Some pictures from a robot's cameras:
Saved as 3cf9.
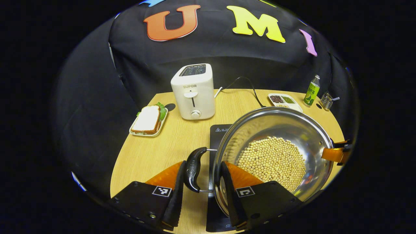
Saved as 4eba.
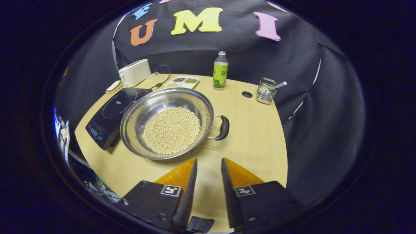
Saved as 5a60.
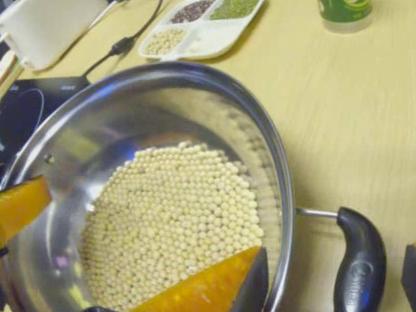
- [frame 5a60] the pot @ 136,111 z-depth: 0.289 m
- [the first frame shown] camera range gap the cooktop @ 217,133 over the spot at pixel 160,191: 0.182 m
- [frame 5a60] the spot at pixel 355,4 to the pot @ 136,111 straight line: 0.253 m
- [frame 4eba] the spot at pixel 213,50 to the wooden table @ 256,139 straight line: 0.637 m
